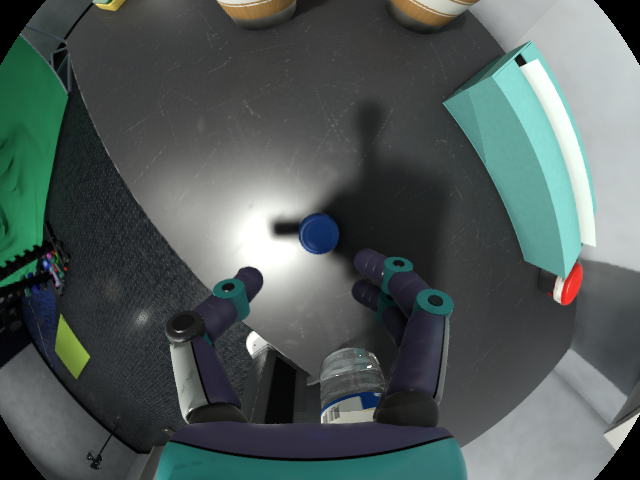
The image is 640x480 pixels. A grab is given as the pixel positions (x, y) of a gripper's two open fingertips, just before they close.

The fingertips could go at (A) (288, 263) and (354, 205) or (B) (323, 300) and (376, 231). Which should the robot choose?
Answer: A

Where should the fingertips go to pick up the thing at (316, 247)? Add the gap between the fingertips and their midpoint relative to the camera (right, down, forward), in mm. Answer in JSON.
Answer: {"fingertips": [[285, 237], [351, 227]], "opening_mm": 52, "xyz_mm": [-1, -6, 172]}

